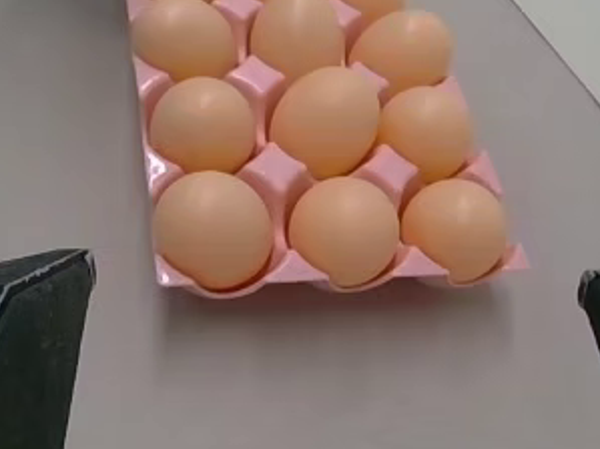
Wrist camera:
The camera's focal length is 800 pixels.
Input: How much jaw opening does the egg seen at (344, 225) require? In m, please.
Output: roughly 0.039 metres
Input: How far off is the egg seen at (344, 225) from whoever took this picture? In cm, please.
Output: roughly 27.1 centimetres
